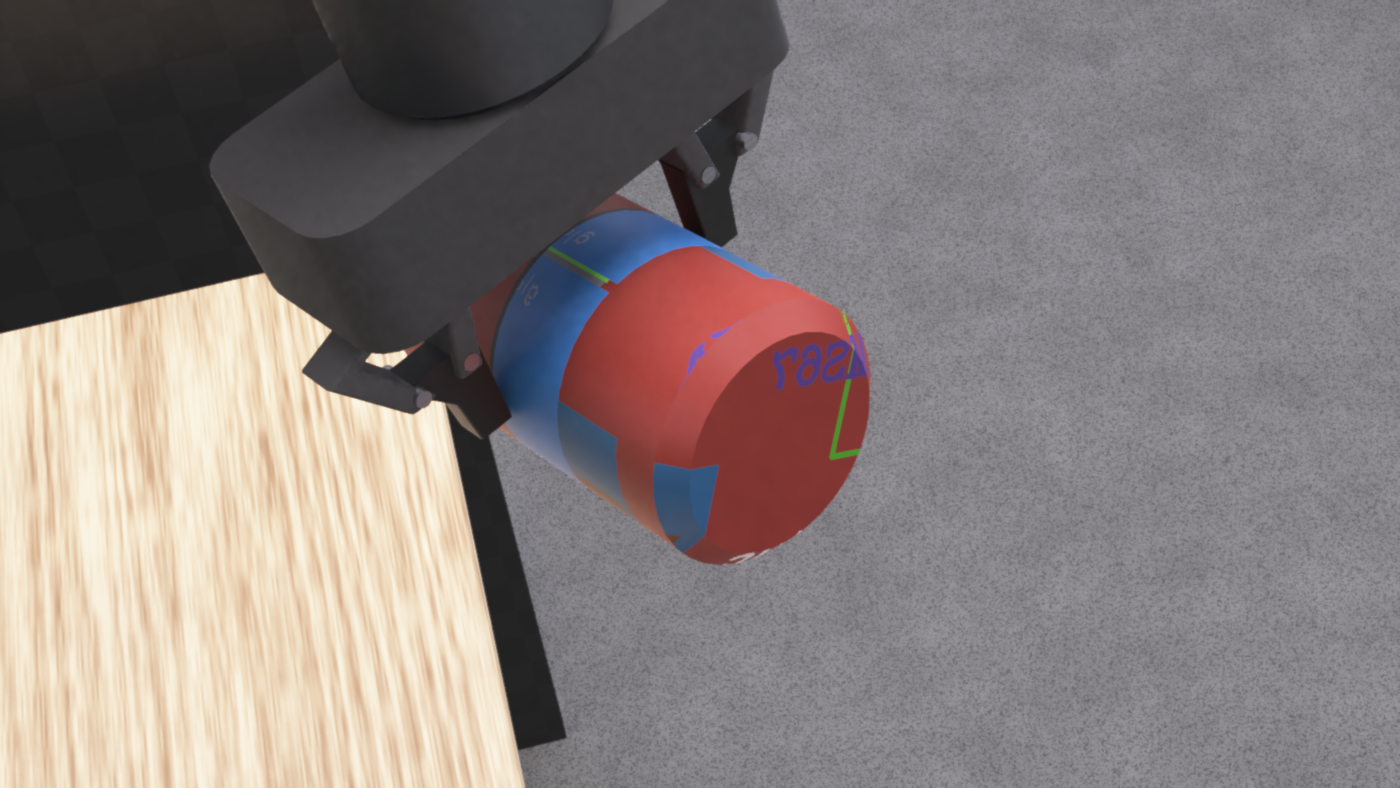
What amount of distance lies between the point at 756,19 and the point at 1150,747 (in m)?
1.140

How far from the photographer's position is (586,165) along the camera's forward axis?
0.471 meters

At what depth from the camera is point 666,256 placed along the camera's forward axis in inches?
19.85

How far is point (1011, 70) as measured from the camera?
6.612 feet

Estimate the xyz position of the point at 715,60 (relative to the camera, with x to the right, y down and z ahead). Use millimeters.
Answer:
(4, -78, 485)

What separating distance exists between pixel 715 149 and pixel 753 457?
88 mm

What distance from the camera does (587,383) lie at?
0.493 meters

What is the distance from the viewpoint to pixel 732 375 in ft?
1.556

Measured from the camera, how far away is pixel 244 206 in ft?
1.512

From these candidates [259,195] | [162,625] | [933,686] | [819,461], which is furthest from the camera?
[933,686]

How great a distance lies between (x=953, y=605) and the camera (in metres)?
1.622

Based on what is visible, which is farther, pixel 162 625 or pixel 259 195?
pixel 162 625

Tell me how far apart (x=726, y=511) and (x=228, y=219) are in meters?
0.691

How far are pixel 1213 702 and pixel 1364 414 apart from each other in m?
0.313

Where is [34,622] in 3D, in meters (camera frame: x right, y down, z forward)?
(-0.275, 0.094, 0.860)

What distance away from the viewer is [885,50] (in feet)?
6.726

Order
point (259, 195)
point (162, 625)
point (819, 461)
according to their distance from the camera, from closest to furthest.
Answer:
point (259, 195)
point (819, 461)
point (162, 625)

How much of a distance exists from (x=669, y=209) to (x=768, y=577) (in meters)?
0.430

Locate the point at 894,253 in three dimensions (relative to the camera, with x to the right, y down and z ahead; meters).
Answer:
(0.175, -0.126, 1.871)

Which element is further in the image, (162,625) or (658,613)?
(658,613)

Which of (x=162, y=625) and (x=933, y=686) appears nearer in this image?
(x=162, y=625)

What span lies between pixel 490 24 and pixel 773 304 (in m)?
0.094

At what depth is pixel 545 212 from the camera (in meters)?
0.469
